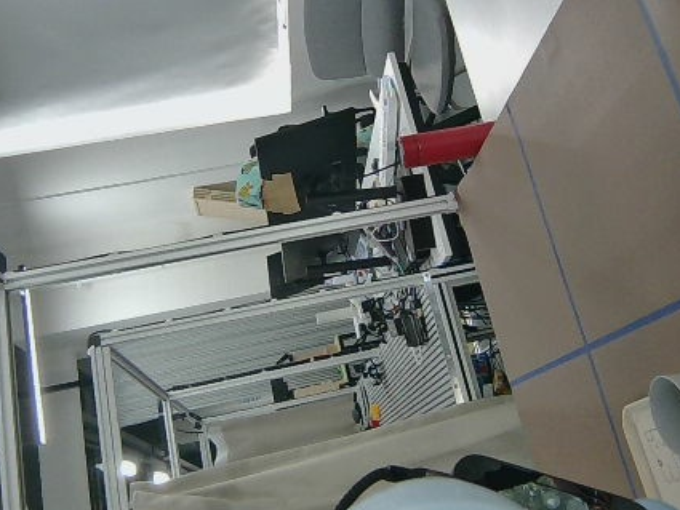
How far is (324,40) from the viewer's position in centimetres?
319.2

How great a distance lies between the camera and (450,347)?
2.050m

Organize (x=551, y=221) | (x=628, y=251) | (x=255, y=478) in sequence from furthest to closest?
(x=255, y=478)
(x=551, y=221)
(x=628, y=251)

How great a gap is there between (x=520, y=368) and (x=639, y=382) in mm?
440

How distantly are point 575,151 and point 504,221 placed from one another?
1.061ft

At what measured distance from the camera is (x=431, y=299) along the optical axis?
2.116 metres

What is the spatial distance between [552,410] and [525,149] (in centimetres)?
43.7

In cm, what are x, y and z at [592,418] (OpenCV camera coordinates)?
(36.9, 23.8, 108.2)

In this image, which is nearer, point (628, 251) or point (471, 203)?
point (628, 251)

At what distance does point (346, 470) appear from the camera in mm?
1931

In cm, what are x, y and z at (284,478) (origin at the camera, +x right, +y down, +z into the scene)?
(-14.3, 57.4, 192.5)

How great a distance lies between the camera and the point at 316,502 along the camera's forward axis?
6.273 ft

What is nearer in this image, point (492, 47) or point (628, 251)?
point (628, 251)

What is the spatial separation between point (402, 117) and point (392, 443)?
1.024m

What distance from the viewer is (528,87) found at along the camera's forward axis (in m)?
1.066

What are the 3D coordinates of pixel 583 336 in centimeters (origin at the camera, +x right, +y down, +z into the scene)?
(34.8, 11.7, 105.8)

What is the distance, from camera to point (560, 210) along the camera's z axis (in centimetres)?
104.5

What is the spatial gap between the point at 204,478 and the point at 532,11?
140.2 centimetres

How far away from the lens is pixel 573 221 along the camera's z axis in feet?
3.318

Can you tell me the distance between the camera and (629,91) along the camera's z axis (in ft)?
2.646

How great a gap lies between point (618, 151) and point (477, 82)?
0.745m

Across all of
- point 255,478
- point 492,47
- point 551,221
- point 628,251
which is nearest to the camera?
point 628,251
